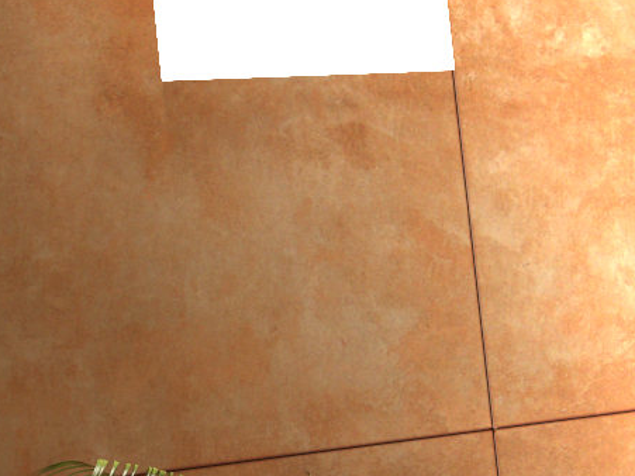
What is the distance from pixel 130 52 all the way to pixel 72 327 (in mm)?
518

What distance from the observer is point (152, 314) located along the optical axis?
7.40ft

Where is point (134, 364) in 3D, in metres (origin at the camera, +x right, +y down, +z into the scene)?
(-0.33, 0.23, 2.23)

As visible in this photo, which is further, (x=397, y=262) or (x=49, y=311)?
(x=397, y=262)

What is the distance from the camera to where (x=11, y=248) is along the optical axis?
2184 mm

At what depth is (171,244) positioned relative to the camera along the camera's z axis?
2.29m

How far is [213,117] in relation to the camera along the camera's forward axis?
2342 millimetres

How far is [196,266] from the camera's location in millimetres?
2298

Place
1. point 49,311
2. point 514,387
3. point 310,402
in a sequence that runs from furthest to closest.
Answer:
1. point 514,387
2. point 310,402
3. point 49,311

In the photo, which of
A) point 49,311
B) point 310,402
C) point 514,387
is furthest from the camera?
point 514,387

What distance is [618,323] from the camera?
102 inches

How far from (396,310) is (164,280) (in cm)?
46

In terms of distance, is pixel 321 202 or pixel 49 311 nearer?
pixel 49 311

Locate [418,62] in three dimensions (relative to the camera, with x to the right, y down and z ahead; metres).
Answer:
(0.21, -0.37, 2.68)

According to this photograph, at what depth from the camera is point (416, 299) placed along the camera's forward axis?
8.01 feet

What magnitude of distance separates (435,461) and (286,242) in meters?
0.51

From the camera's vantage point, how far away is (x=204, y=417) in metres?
2.27

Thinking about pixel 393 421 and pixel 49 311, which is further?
pixel 393 421

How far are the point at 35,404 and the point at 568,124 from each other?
3.99 ft

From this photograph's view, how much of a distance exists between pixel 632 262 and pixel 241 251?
841 millimetres

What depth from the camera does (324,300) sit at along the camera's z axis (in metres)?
2.38

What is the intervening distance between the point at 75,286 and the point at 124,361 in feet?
0.53

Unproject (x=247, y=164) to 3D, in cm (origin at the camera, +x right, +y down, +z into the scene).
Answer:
(-13, -14, 236)
